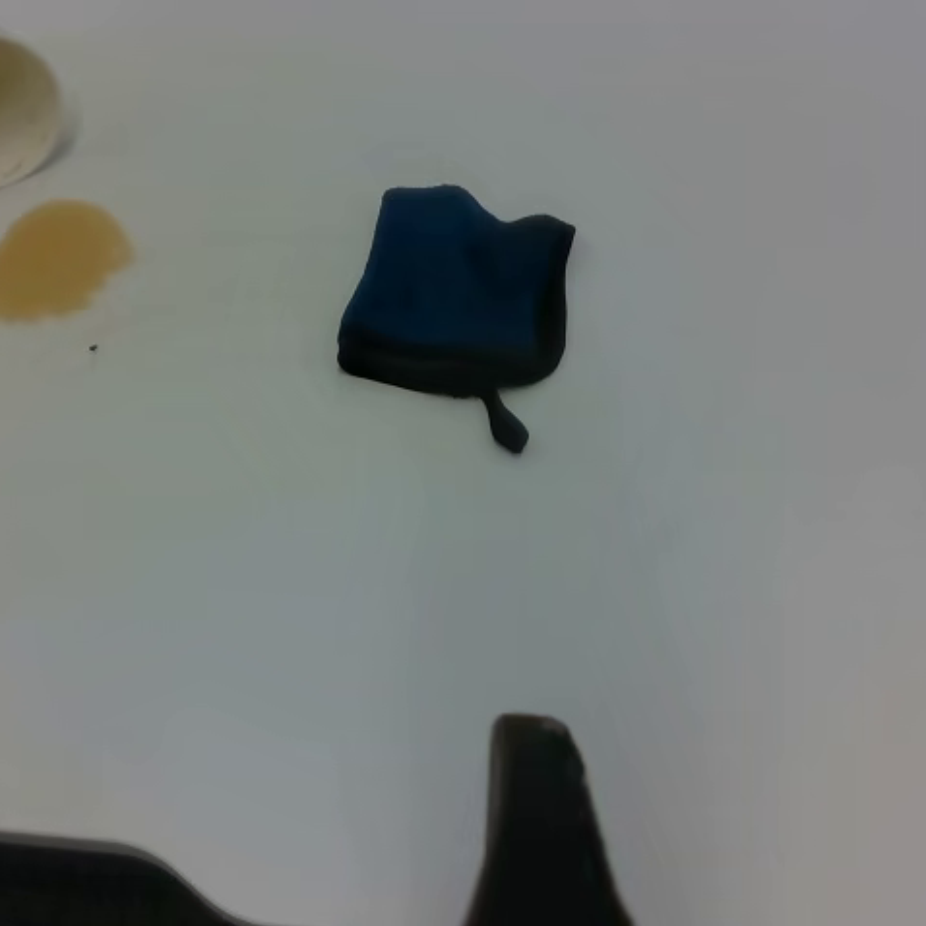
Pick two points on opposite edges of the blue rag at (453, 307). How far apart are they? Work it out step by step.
Physical size ≈ 10.6 cm
Opposite edges: (363, 277), (565, 345)
Size in the image = √((565 − 363)² + (345 − 277)²) = 213 px
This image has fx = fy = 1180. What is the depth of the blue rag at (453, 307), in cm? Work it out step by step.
Depth = focal length × physical size ÷ size in the image = 1180 × 10.6 ÷ 213 = 58.7 cm
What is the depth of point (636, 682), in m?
0.49
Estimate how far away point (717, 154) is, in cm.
65.5
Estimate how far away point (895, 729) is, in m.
0.48
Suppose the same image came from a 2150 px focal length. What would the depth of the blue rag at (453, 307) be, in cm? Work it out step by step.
Depth = focal length × physical size ÷ size in the image = 2150 × 10.6 ÷ 213 = 107.0 cm
